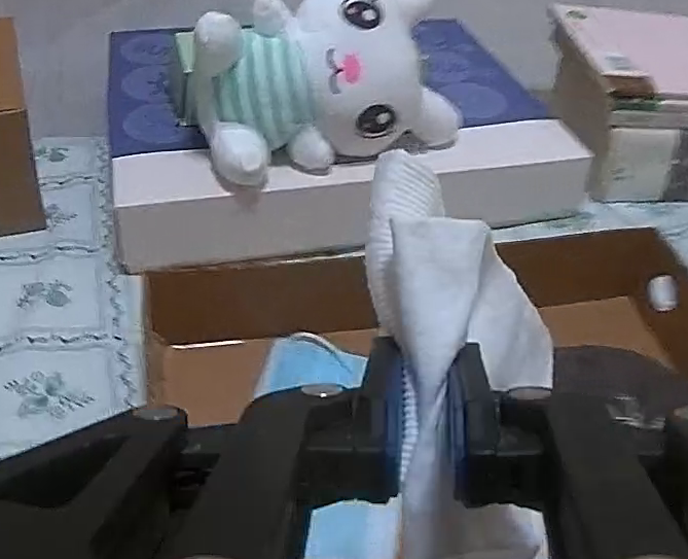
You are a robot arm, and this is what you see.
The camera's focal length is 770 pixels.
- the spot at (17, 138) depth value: 48.8 centimetres.
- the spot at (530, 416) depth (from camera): 10.4 centimetres.
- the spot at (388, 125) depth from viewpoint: 51.4 centimetres.
